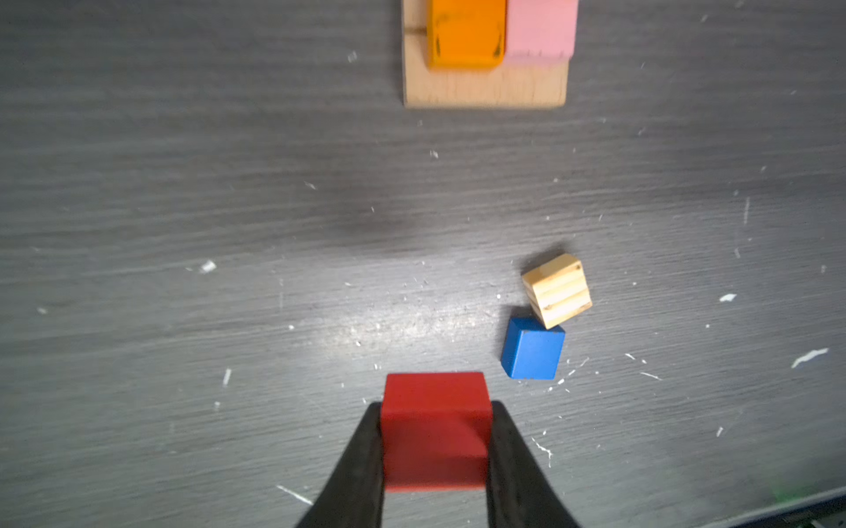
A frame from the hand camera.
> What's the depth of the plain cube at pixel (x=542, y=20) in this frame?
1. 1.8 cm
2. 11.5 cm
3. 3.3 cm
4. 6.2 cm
2
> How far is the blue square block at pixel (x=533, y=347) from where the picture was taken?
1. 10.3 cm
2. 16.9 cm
2
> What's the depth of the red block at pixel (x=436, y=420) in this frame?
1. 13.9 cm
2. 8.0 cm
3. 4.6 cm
2
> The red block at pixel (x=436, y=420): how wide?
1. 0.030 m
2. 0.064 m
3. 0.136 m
1
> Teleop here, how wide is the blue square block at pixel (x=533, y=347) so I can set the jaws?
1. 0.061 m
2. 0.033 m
2
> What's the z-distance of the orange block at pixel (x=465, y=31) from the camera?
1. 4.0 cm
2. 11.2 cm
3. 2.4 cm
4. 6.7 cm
2
